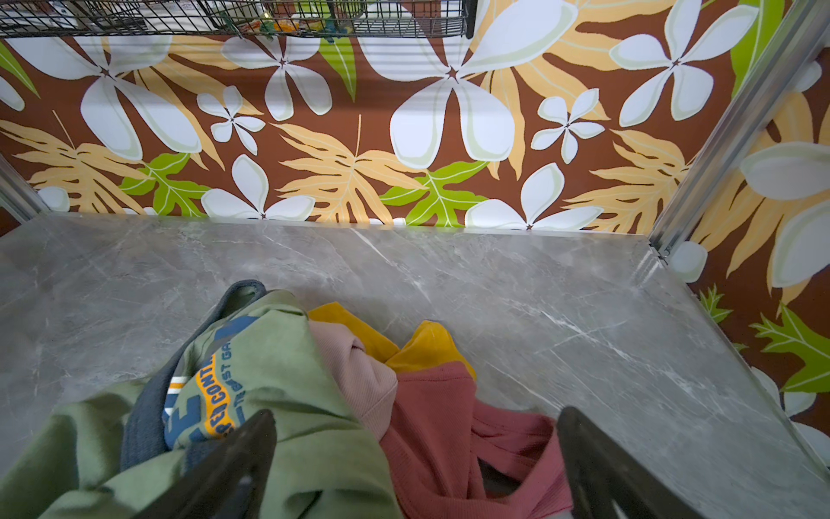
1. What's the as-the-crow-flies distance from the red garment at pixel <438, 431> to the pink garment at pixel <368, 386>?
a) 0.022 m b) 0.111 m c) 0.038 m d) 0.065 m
d) 0.065 m
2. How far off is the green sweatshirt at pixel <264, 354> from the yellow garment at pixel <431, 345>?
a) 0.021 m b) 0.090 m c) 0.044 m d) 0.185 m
d) 0.185 m
